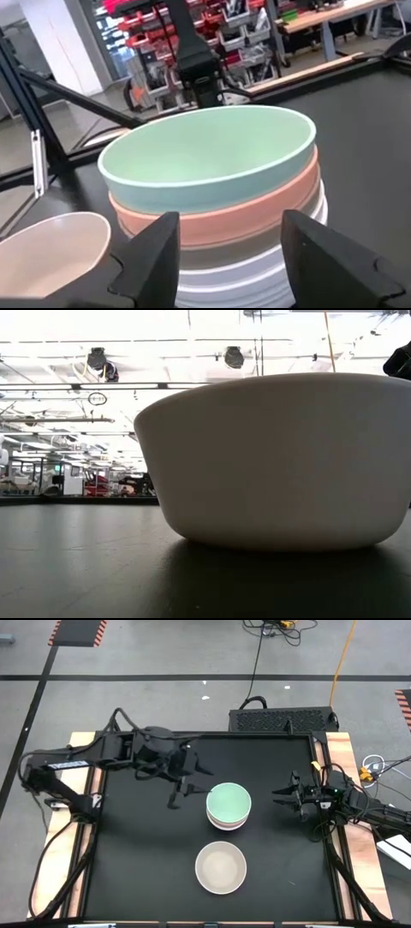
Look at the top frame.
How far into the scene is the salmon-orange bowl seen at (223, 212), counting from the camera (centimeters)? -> 20.1 cm
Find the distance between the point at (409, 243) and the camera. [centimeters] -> 30.3 cm
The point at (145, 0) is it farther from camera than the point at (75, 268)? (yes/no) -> yes
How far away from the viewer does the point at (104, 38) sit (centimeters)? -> 506.4 cm
